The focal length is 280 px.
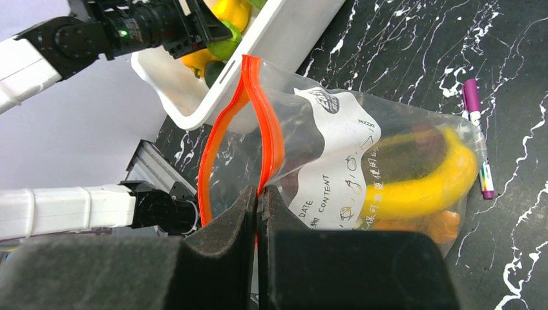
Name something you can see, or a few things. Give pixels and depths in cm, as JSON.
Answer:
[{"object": "banana", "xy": [426, 186], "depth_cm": 23.8}, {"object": "purple pen", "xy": [476, 121], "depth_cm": 31.8}]

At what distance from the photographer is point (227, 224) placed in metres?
0.09

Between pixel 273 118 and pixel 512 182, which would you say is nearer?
pixel 273 118

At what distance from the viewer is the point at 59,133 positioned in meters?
0.61

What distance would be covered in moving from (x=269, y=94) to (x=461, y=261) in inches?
11.39

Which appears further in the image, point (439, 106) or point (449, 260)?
point (439, 106)

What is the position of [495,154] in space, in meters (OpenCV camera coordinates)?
(0.244, -0.004, 0.306)

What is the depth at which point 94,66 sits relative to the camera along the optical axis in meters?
0.60

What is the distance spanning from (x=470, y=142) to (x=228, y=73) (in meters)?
0.30

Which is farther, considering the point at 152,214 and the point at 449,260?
the point at 152,214

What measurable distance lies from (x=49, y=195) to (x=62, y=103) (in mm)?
320

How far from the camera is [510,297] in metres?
0.27

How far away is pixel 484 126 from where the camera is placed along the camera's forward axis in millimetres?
318

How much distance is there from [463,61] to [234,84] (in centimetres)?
29.7

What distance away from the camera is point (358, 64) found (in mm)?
431

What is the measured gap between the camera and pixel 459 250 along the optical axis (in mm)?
305

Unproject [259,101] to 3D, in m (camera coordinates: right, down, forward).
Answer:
(-0.008, -0.031, 0.157)

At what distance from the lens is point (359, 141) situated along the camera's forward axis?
194 mm
